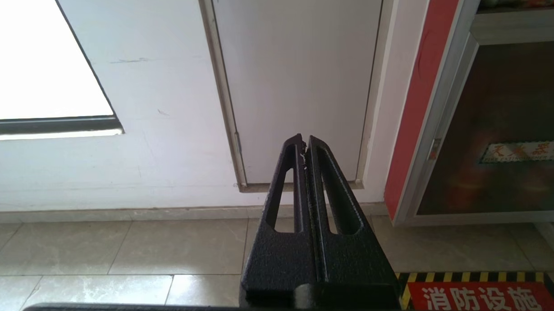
[request] What is the Euclidean distance between the tiled floor @ (125, 249) and the surface at (519, 173) (centimeters)?
[reply] about 165.4 centimeters
[request] How much distance separates the camera from the surface at (80, 115) (centimeters)?
[reply] about 120.8 centimeters
[request] Find out if the tiled floor @ (125, 249) is farther than 60 centimeters from the camera
True or false?
[reply] true
